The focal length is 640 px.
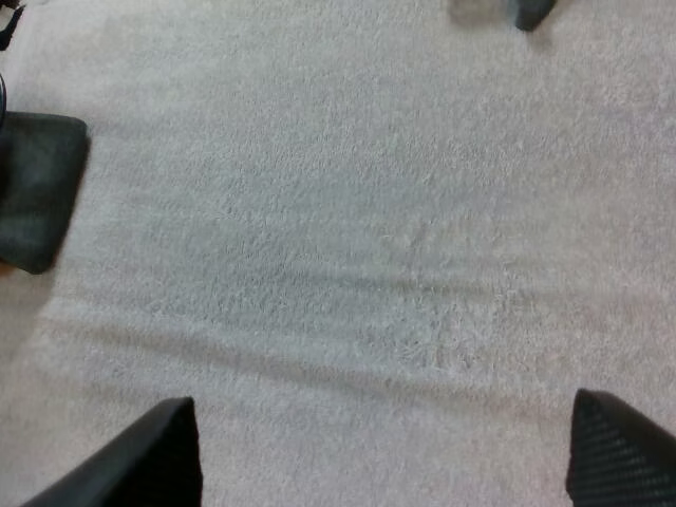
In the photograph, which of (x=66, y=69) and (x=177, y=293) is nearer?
(x=177, y=293)

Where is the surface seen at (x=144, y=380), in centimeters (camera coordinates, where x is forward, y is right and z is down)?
(49.1, -15.3, 9.0)

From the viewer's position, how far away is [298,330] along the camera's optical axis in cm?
45.3

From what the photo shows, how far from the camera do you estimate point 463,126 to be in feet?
1.522

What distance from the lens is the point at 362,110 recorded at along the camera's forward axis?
1.667ft

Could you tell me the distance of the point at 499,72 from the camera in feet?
1.537

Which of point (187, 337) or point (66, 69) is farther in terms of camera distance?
point (66, 69)

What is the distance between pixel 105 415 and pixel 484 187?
0.329 meters

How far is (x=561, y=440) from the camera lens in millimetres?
358

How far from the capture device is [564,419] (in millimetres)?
362

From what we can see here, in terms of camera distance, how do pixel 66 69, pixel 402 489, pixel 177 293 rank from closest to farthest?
pixel 402 489, pixel 177 293, pixel 66 69

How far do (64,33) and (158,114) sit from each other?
0.719 feet

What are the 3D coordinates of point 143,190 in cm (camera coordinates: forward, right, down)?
(57.5, -18.0, -6.4)

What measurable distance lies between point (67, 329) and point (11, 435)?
0.094 metres

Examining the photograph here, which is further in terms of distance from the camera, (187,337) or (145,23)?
(145,23)

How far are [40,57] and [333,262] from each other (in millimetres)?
484

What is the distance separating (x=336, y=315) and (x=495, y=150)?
0.520 ft

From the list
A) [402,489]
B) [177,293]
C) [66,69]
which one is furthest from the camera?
[66,69]

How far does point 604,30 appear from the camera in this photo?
0.446 metres

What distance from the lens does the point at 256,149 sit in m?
0.539

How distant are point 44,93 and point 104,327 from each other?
31.5cm

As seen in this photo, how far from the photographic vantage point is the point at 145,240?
1.805 feet

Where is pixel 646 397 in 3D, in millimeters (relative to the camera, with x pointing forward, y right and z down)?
(350, 162, 73)
